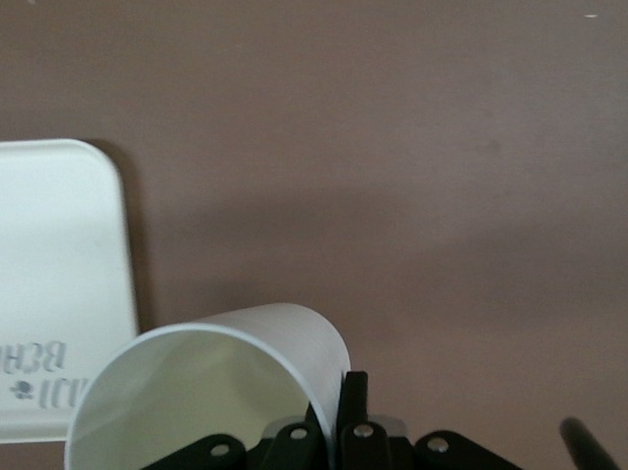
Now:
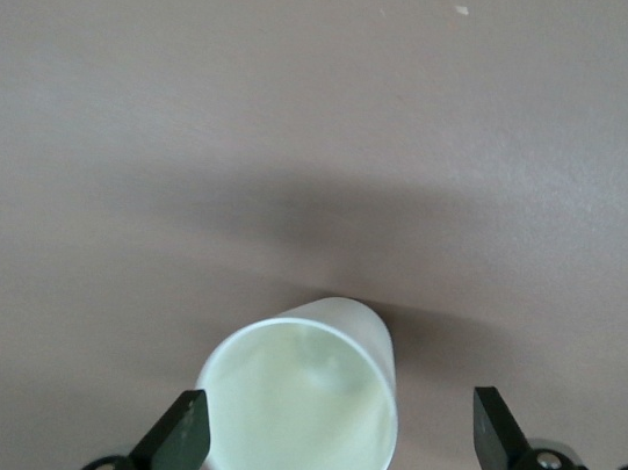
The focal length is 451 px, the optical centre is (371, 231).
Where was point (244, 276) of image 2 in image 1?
[497, 259]
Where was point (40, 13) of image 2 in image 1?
[264, 120]
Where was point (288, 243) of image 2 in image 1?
[523, 223]
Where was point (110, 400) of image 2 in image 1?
[418, 393]
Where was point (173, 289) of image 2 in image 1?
[444, 290]
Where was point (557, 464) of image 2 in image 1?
on the gripper
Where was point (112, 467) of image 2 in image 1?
on the gripper
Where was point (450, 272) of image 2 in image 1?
out of view
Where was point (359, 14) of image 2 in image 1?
[525, 45]
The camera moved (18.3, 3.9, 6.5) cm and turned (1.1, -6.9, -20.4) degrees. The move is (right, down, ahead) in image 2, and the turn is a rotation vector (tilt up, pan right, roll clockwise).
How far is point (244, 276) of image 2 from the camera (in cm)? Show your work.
In image 1: (497, 259)
Lens distortion: small
With the camera's turn undone = (497, 259) rotated by (-1.1, 6.9, 20.4) degrees = (537, 323)
Disparity in x = 537 − 244 = 293 px
Pixels from centre = 537 − 371 = 166 px
Depth = (focal length × move right − pixels from centre × move ahead) / disparity = (451 × 18.3 − 166 × 6.5) / 293 = (8253.3 − 1079) / 293 = 7174.3 / 293 = 24.5 cm
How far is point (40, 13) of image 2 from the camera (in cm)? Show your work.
In image 1: (264, 120)
Lens distortion: small
With the camera's turn undone = (264, 120) rotated by (-1.1, 6.9, 20.4) degrees = (362, 110)
Disparity in x = 362 − 40 = 322 px
Pixels from centre = 362 − 371 = -9 px
Depth = (focal length × move right − pixels from centre × move ahead) / disparity = (451 × 18.3 − (-9) × 6.5) / 322 = (8253.3 − (-58.5)) / 322 = 8311.8 / 322 = 25.8 cm
